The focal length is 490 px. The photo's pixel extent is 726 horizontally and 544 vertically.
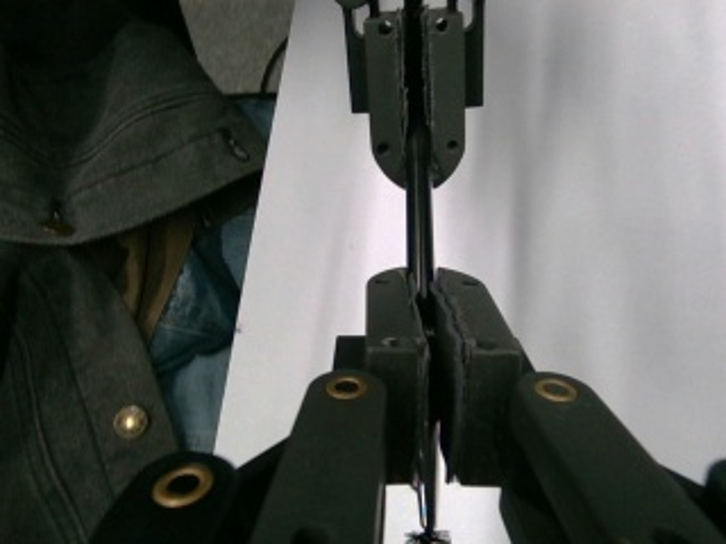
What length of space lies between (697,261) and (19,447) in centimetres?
34.3

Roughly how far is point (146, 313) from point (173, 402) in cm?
5.6

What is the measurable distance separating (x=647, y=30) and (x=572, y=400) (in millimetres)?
236

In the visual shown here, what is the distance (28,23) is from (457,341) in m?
0.372

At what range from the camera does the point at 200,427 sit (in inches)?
11.53

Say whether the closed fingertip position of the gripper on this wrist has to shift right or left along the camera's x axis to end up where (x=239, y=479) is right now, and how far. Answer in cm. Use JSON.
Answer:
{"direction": "left", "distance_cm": 2.5}

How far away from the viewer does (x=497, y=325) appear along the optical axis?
0.077 meters

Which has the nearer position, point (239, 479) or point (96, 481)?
point (239, 479)

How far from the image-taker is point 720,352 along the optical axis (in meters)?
0.180

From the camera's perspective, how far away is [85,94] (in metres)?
0.322

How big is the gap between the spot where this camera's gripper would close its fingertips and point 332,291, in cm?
10.1

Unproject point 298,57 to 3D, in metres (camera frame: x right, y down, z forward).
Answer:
(-0.033, -0.111, 0.255)

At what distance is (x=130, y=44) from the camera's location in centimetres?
33.1

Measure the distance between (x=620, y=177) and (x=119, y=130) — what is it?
28.3 centimetres

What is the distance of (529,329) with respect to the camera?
193mm

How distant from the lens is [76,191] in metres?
0.286

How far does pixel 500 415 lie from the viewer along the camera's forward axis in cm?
7.2

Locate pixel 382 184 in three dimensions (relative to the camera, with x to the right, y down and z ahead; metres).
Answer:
(0.009, -0.040, 0.223)

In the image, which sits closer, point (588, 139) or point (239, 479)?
point (239, 479)

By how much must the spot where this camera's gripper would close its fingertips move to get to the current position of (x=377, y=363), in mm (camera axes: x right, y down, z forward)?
(-9, 7, -38)

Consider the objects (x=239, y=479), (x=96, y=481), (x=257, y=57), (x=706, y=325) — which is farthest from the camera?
(x=257, y=57)

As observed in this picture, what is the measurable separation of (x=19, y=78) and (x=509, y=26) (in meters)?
0.295

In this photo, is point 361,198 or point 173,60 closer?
point 361,198

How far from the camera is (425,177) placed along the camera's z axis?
0.111 meters

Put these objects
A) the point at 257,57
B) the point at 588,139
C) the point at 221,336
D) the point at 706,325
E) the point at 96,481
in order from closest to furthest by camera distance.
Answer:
the point at 706,325
the point at 588,139
the point at 96,481
the point at 221,336
the point at 257,57

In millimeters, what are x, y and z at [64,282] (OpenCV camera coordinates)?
(-166, 6, 276)

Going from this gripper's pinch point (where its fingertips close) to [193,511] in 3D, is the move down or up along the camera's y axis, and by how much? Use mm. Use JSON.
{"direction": "down", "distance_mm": 18}
